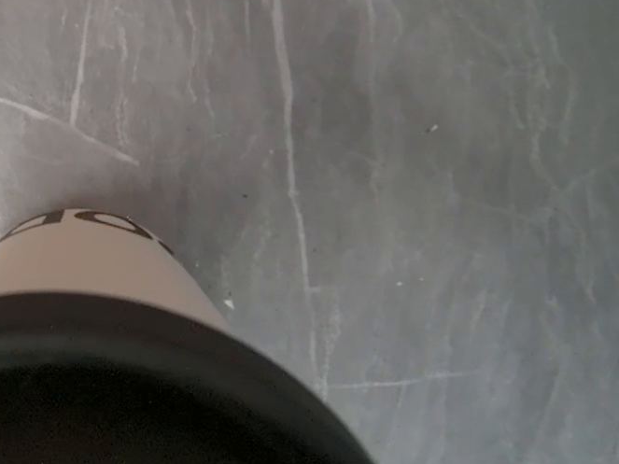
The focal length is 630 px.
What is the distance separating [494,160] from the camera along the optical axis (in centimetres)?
19.9

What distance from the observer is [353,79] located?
18.2 centimetres

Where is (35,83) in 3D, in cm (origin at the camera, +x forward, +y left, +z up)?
(15.5, 7.1, 3.7)

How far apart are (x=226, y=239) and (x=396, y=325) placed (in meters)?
0.05

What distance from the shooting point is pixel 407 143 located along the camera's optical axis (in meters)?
0.19

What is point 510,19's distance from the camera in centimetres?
19.1

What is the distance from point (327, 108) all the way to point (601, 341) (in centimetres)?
9.9

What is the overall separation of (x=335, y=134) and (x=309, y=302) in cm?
4.5

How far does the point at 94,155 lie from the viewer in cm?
16.5

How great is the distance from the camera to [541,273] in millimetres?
211

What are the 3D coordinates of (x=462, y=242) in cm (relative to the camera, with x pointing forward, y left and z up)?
(20.2, -3.7, -0.1)

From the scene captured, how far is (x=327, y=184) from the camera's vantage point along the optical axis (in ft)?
0.61

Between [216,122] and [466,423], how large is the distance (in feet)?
0.36

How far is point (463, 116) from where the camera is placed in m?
0.19

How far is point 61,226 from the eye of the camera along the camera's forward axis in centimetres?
15.0

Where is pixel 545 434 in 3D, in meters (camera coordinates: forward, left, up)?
(0.224, -0.060, -0.052)
